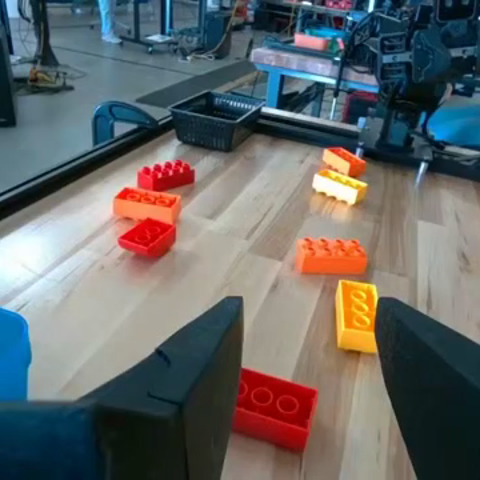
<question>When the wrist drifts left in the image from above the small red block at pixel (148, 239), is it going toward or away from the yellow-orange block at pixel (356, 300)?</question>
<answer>away from</answer>
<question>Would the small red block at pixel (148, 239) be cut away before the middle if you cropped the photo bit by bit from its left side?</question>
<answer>yes</answer>
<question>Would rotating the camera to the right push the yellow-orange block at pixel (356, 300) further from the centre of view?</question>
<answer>no</answer>
